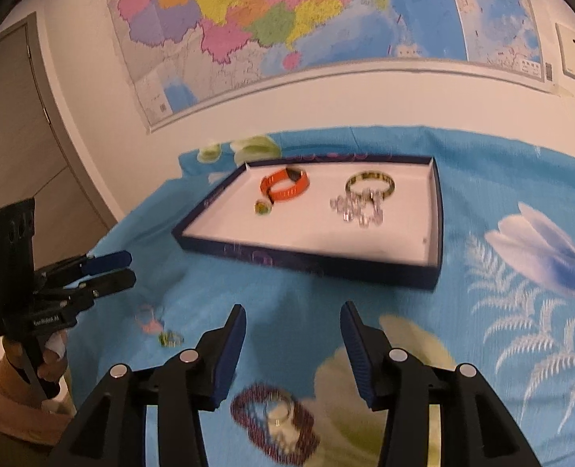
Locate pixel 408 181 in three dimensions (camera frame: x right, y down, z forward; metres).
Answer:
(0.154, -0.069, 0.283)

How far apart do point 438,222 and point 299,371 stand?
0.17 metres

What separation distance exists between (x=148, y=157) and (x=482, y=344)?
36.53 inches

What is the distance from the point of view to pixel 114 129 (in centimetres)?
70.4

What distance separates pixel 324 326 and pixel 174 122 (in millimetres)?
625

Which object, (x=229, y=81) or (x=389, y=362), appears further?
(x=229, y=81)

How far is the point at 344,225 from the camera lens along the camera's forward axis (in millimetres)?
255

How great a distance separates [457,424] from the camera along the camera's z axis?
40mm

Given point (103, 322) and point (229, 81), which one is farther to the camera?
point (229, 81)

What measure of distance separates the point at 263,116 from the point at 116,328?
0.43 m

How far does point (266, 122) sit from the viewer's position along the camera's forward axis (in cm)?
44.8

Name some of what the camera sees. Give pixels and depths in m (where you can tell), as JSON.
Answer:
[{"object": "white floor", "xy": [310, 229], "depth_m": 0.265}, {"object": "small green pendant", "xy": [263, 209], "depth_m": 0.313}, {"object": "green-and-gold bangle", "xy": [371, 185]}, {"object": "clear bead chain", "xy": [359, 213]}, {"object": "orange strap band", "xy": [287, 187]}]

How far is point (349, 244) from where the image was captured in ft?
0.76

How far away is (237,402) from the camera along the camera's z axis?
0.465ft

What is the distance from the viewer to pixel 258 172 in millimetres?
404

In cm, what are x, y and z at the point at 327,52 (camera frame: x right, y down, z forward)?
(6.1, -28.8, 30.5)

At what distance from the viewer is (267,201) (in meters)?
0.33

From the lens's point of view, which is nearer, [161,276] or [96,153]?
[161,276]
